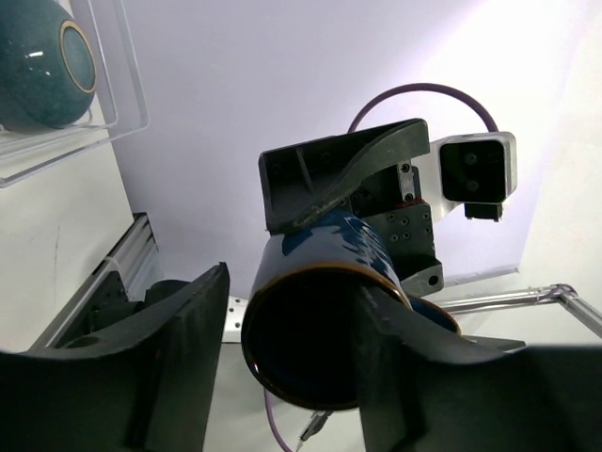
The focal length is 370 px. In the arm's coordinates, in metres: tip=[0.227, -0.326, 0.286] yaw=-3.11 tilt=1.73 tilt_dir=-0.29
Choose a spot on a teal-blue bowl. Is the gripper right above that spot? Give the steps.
Teal-blue bowl: at (47, 58)
Going straight down, the gripper lands at: (285, 272)
Error right in the image ~ -0.261 m
Error up in the image ~ 0.109 m
Image right, in the arm's axes = (cos(yaw), sin(yaw)) = (cos(-3.11), sin(-3.11)) = (-1.000, -0.032)
Image up, in the arm's axes = (-sin(yaw), cos(yaw)) = (0.032, -1.000)
Move = error right * image right + error up * image up = -0.261 * (-1.000, -0.032) + 0.109 * (0.032, -1.000) = (0.264, -0.101) m
New position = tip + move = (0.227, -0.326) + (0.264, -0.101) = (0.491, -0.427) m
Length of the move = sqrt(0.264**2 + (-0.101)**2) = 0.283 m
Lined up (within 0.02 m)? 0.283 >= 0.02, so no
